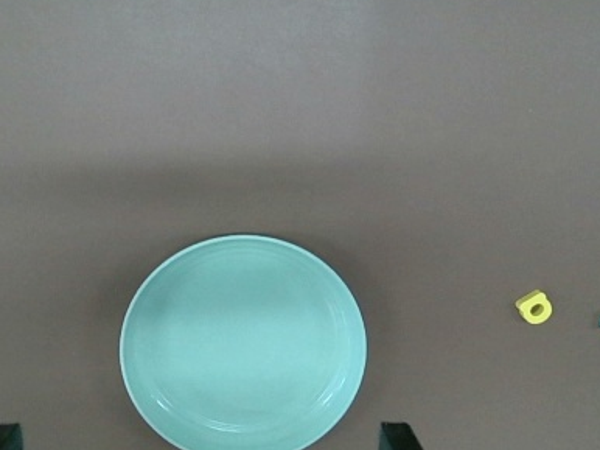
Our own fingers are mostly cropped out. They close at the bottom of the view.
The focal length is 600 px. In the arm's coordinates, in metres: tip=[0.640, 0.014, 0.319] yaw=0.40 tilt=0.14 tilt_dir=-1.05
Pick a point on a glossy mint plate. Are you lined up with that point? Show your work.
Glossy mint plate: at (244, 348)
Going straight down, the gripper lands at: (220, 192)
Gap right in the image: about 0.017 m
Gap up in the image: about -0.132 m
Image right, in the arm's axes = (cos(yaw), sin(yaw)) = (cos(0.40), sin(0.40)) = (0.921, 0.389)
Image up, in the arm's axes = (-sin(yaw), cos(yaw)) = (-0.389, 0.921)
Move = gap right * image right + gap up * image up = 0.017 * (0.921, 0.389) + (-0.132) * (-0.389, 0.921) = (0.067, -0.115) m
Target = tip + move = (0.640, 0.014) + (0.067, -0.115) = (0.707, -0.101) m
Length of the move = sqrt(0.067^2 + (-0.115)^2) = 0.133 m
Lined up (within 0.02 m)? 0.133 >= 0.02, so no
